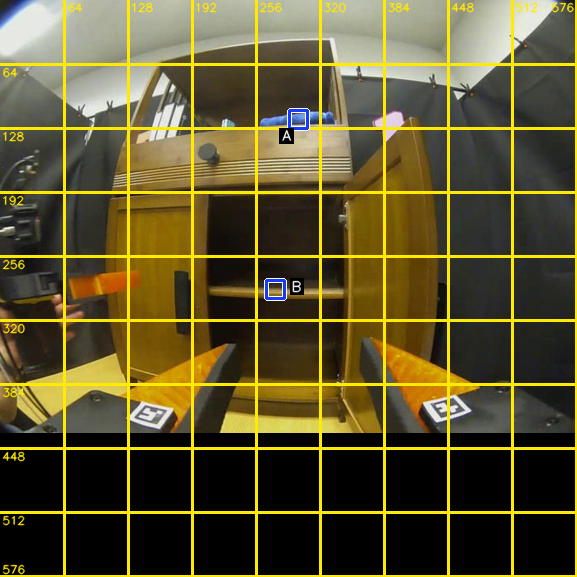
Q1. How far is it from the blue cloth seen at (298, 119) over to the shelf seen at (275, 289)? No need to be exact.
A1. 435 millimeters

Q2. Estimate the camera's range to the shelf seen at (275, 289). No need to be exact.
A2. 528 millimeters

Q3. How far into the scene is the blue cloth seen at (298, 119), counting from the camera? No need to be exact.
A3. 573 millimeters

